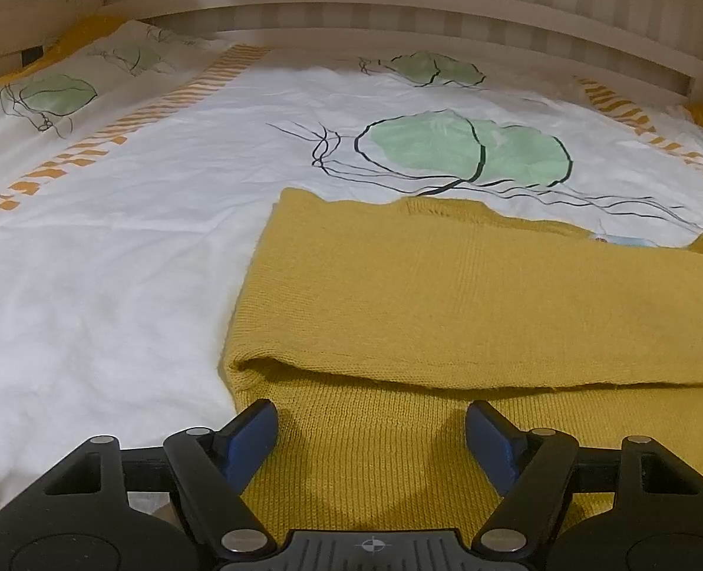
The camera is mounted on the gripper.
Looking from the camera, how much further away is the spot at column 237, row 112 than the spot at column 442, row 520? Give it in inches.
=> Looks like 16.4 inches.
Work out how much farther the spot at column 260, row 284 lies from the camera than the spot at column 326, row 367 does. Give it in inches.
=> It's 1.5 inches deeper.
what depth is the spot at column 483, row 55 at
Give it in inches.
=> Somewhere near 39.5 inches.
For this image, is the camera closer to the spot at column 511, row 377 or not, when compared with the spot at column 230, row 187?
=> yes
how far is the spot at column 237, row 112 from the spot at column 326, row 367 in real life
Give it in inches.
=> Best guess: 18.7 inches.
